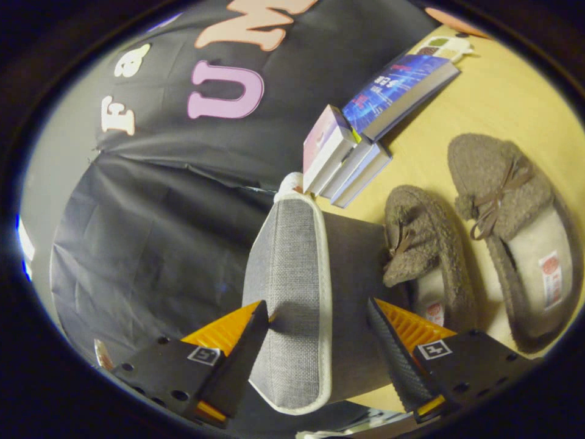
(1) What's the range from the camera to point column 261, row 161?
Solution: 924 millimeters
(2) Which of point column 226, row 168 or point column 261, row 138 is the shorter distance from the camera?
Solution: point column 261, row 138
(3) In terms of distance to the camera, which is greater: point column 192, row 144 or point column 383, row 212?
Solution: point column 192, row 144
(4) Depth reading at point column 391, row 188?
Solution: 287 millimeters
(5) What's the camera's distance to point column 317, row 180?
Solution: 384 millimeters
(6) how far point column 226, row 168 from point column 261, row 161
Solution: 199 millimeters
